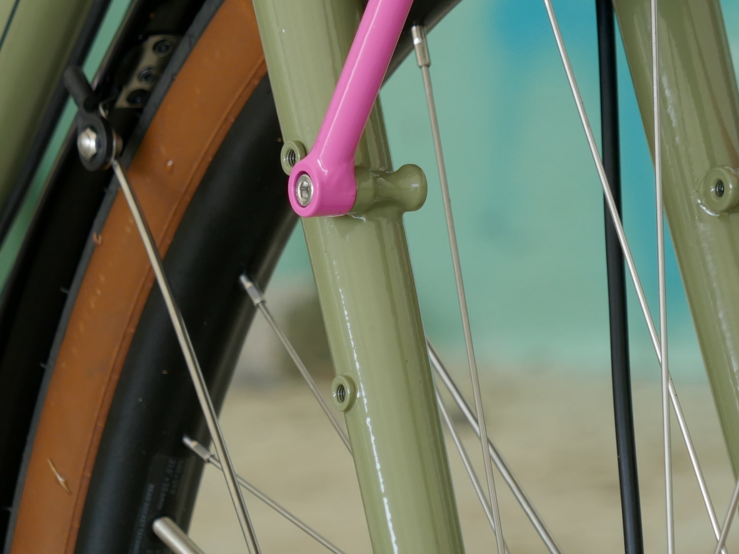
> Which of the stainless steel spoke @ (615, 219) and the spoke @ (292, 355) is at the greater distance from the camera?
the spoke
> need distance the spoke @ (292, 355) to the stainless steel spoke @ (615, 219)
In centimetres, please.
15.4 centimetres
